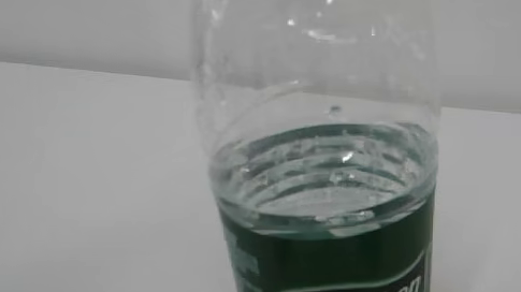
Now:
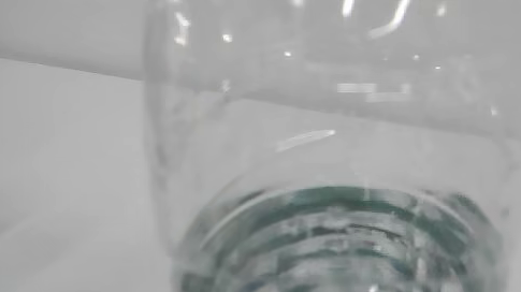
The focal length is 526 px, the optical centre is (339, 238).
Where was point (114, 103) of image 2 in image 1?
[53, 92]
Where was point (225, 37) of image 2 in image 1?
out of view
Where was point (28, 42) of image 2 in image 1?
out of view
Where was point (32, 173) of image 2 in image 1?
out of view
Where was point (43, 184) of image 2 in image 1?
out of view
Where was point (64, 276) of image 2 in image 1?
out of view
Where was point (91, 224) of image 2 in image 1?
out of view
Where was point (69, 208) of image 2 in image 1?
out of view
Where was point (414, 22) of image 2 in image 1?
out of view
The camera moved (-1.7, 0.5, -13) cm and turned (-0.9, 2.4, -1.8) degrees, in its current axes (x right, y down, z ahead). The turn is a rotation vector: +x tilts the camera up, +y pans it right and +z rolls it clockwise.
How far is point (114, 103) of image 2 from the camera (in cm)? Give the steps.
Same point in image 1: (53, 92)
Lens distortion: small
Without the rotation = (53, 92) rotated by (0.9, -2.4, 1.8) degrees = (27, 70)
Disparity in x = 27 - 114 = -87 px
Pixels from centre = 27 - 339 = -312 px
Depth = (focal length · move right - pixels from centre · move ahead) / disparity = (526 · (-1.7) - (-312) · (-13)) / (-87) = (-894.2 - 4056) / (-87) = -4950.2 / (-87) = 56.9 cm
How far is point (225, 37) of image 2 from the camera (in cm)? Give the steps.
Same point in image 1: out of view, so can't triangulate
Estimated depth ≈ 49.0 cm
